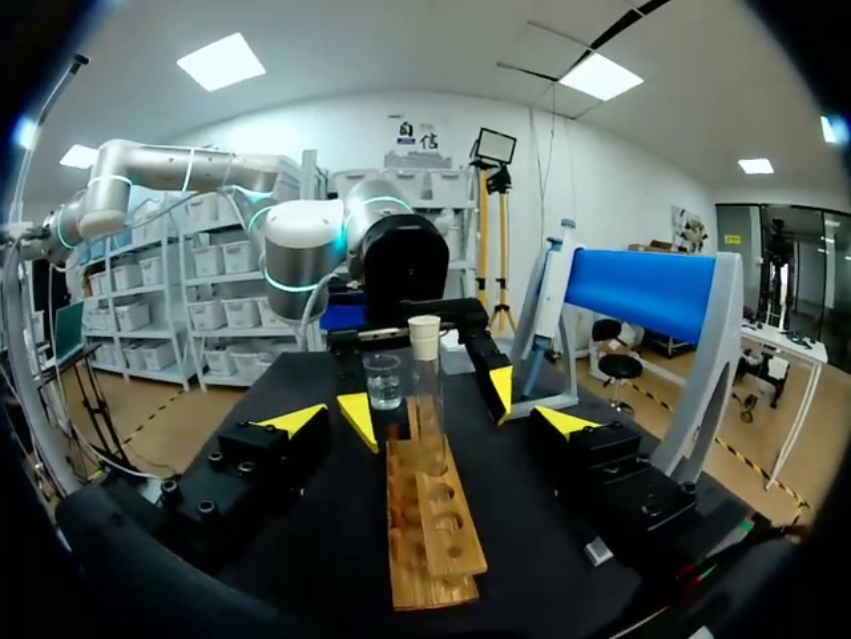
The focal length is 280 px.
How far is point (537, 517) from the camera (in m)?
0.22
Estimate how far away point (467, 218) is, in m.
2.21
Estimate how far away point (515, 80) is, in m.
1.79
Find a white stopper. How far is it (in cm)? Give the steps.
Position in the image: (423, 326)
Opposite edges: (424, 316), (424, 360)
Apparent size = 360 - 316 = 44 px
Real size ~ 2.9 cm
Depth = focal length * real size / apparent size = 280 * 2.9 / 44 = 18.5 cm
